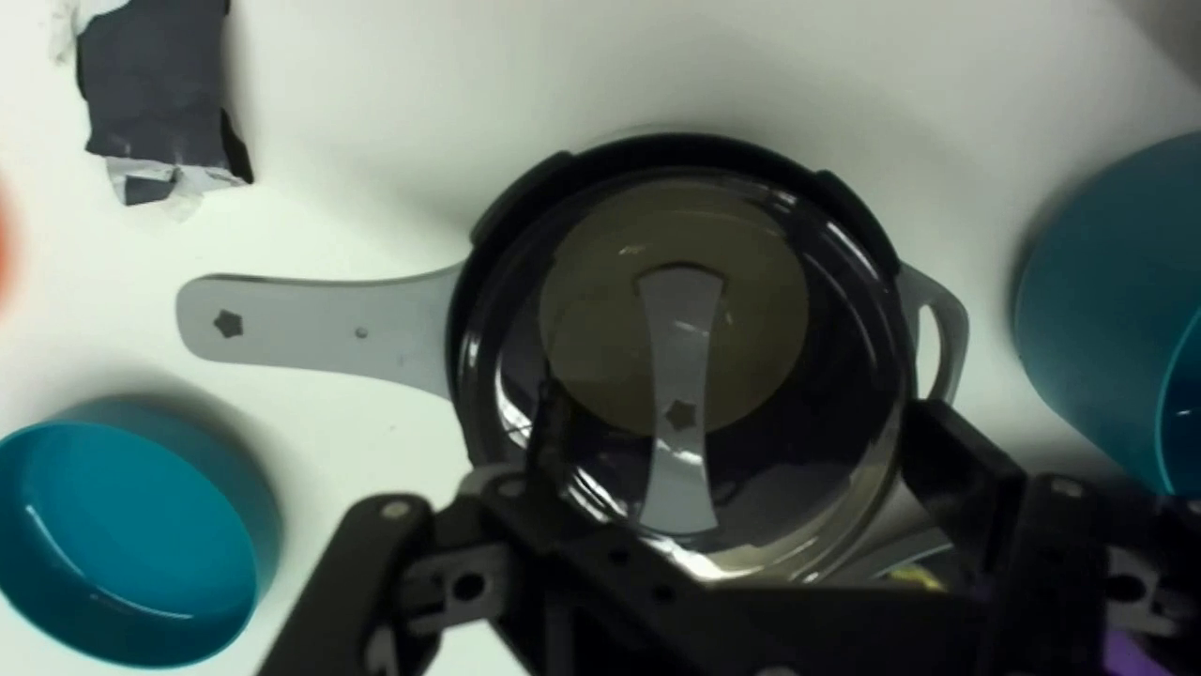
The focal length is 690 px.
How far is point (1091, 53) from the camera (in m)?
0.214
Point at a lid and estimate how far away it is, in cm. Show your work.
Position in the image: (686, 306)
Endpoints: (507, 250), (892, 466)
Size in the image = √((892 - 507)² + (466 - 250)²) = 441 px
Physical size ≈ 10.4 cm
Depth = focal length · physical size / size in the image = 690 · 10.4 / 441 = 16.3 cm
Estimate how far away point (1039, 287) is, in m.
0.227
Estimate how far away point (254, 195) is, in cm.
24.2
